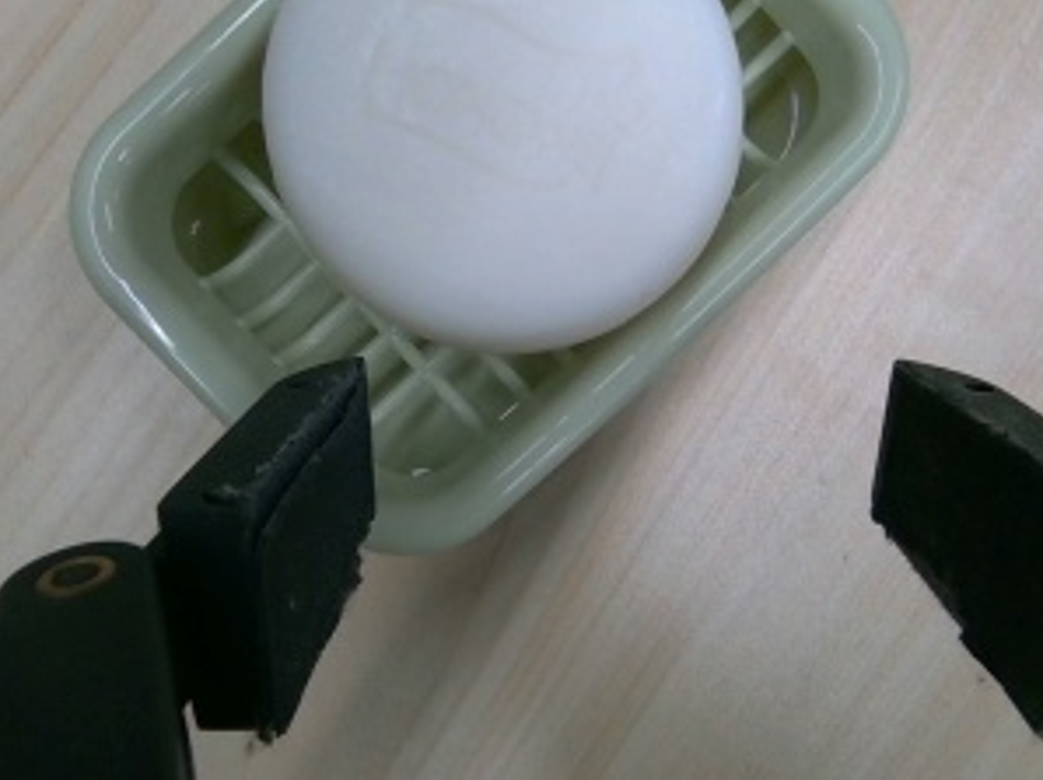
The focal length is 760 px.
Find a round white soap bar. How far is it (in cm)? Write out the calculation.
Pixel: (502, 106)
Opposite edges: (271, 146), (736, 146)
Span in the image = 736 - 271 = 465 px
Real span ≈ 6.0 cm
Distance from the camera = focal length * real span / span in the image = 760 * 6.0 / 465 = 9.8 cm
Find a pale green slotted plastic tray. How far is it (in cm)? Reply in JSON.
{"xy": [201, 271], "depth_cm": 13.6}
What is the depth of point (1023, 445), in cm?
7.4
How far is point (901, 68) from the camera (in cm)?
12.4
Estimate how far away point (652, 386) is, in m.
0.15
